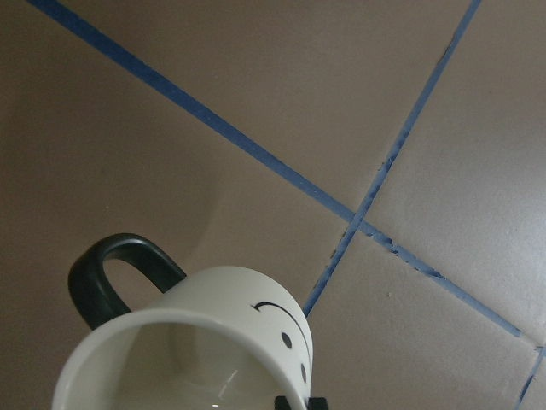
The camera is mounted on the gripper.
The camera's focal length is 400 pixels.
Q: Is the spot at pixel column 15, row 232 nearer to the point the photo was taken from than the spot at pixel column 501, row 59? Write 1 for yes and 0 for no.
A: 1
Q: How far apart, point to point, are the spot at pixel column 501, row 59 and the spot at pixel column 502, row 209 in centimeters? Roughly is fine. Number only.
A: 16
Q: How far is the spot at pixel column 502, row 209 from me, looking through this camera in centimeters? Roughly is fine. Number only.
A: 43
